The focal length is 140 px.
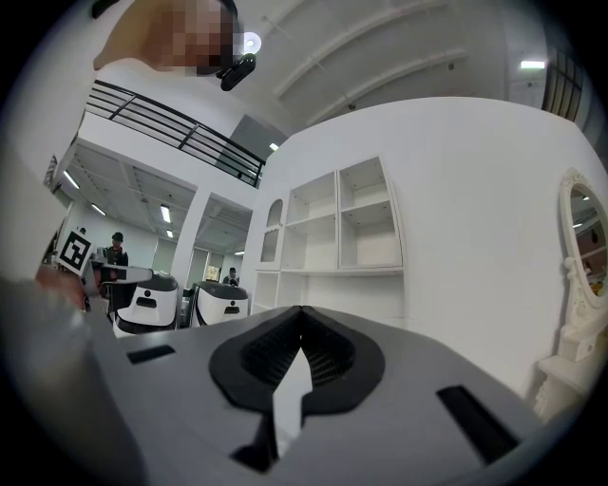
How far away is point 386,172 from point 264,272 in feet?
3.266

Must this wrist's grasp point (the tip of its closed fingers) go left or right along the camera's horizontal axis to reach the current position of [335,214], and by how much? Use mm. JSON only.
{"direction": "right", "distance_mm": 184}

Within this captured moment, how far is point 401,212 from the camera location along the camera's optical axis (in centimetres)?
73.5

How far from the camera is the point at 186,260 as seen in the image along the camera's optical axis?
5.224ft

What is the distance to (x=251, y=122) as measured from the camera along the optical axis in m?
3.423

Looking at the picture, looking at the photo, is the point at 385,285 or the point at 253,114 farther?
the point at 253,114

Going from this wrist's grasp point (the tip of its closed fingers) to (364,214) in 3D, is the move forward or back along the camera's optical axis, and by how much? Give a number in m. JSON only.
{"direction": "forward", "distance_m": 0.644}

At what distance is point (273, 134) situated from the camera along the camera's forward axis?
3.473 m

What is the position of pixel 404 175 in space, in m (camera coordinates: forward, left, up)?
(0.767, -0.647, 0.408)

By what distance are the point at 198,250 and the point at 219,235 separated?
2.472m

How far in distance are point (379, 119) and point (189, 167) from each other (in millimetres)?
2531

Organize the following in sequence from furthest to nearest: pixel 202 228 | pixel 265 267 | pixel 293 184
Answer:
pixel 202 228 → pixel 293 184 → pixel 265 267

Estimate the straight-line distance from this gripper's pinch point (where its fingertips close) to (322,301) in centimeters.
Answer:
94.7

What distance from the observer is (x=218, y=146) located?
229.3 cm

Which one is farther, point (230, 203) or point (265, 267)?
point (230, 203)

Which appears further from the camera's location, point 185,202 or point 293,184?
point 185,202

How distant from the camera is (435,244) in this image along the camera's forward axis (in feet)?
1.871

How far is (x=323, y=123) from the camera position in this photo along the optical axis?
65.67 inches

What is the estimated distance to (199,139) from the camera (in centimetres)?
197.2

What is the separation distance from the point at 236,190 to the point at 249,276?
144.9 centimetres

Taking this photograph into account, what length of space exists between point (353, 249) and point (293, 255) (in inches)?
16.83

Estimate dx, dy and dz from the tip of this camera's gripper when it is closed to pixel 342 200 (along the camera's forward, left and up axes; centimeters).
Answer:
(69.0, -23.1, 27.1)

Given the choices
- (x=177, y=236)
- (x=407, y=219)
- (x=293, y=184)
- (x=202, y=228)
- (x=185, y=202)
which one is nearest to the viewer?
(x=407, y=219)

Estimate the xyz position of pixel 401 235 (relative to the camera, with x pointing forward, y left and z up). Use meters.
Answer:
(0.531, -0.408, 0.010)

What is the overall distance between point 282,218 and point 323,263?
438mm

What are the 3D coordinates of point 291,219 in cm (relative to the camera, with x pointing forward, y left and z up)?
(105.9, 9.3, 14.0)

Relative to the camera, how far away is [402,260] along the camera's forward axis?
497 millimetres
